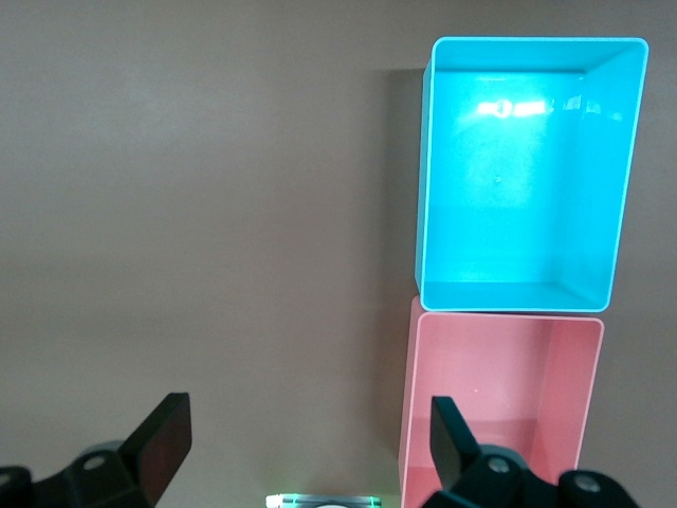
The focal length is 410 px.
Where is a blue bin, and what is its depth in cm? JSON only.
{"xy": [530, 126], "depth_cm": 56.7}
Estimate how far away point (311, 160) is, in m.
0.578
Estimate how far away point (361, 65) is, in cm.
55.0
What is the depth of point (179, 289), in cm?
62.0
